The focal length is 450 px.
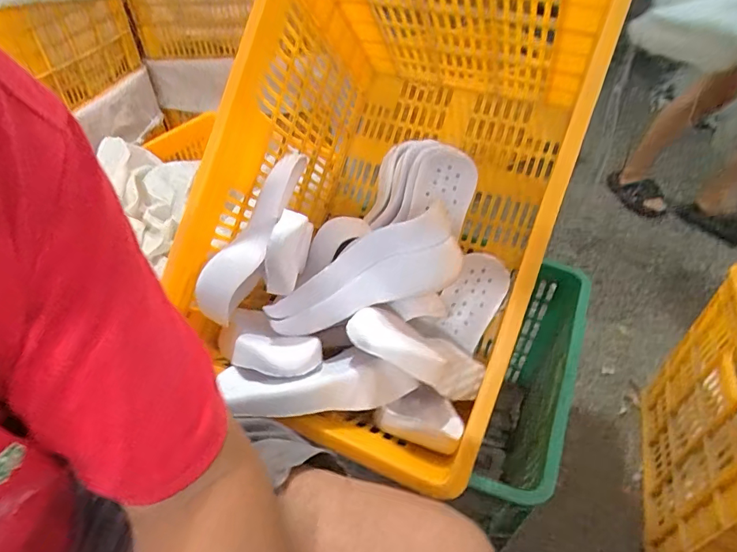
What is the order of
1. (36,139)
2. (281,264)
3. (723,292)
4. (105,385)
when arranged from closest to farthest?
(36,139) → (105,385) → (281,264) → (723,292)

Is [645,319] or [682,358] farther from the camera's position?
[645,319]

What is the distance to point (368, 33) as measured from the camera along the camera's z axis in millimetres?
951

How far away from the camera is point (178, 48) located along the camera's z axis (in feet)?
5.63

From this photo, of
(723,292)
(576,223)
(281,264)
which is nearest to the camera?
(281,264)

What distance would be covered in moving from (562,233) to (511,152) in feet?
2.98

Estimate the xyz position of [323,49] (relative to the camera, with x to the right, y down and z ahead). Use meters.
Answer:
(-0.083, -0.423, 0.842)

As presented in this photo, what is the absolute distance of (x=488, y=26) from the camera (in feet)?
2.58

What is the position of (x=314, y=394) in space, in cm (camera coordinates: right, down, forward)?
(-6.6, 14.4, 54.6)

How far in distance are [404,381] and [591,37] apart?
67.1cm

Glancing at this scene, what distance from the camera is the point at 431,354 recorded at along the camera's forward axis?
63.6 cm

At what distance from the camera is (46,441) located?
0.733 ft

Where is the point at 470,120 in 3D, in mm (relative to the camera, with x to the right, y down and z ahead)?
(247, -377, 1088)

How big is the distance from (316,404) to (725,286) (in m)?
0.92

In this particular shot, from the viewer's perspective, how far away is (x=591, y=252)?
5.732ft

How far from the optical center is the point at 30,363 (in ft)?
0.65

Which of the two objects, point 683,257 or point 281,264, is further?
point 683,257

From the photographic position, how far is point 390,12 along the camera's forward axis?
835mm

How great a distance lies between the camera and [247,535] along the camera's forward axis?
26.5 cm

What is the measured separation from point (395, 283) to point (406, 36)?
55.9 cm

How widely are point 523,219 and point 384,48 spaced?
479 mm

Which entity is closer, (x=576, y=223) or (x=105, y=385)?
(x=105, y=385)

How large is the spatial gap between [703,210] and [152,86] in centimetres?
242.6
